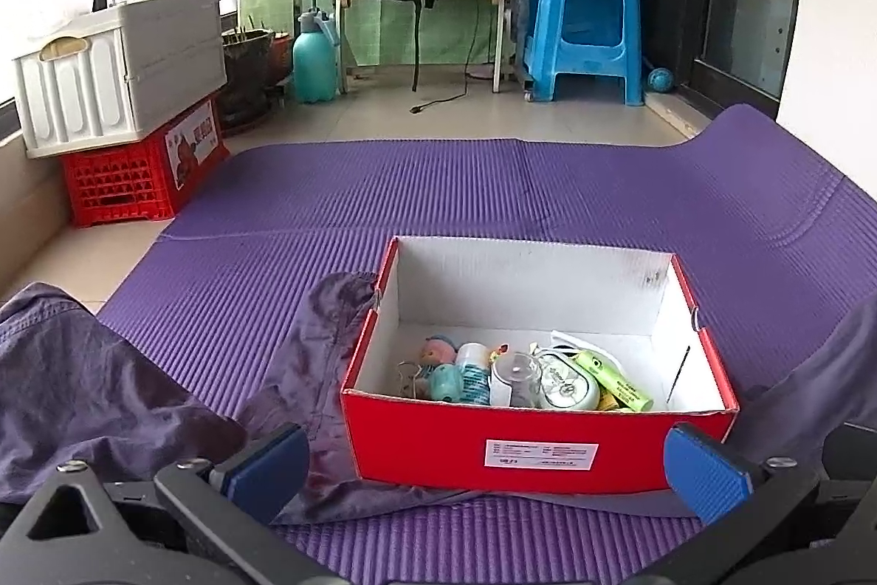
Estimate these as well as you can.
Input: Find the yellow-green tube. Give the pixel, then the depth in centimeters.
Output: (x=616, y=384), 45 cm
Input: How much is the width of the red cardboard box located at (x=538, y=450)? Roughly is fine. Use a full sentence.
Output: Measured across, the red cardboard box located at (x=538, y=450) comes to 28 cm.
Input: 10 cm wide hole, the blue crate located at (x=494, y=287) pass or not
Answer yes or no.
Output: There isn't a blue crate in this view.
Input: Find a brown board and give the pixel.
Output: I can't tell, because I don't see any brown board.
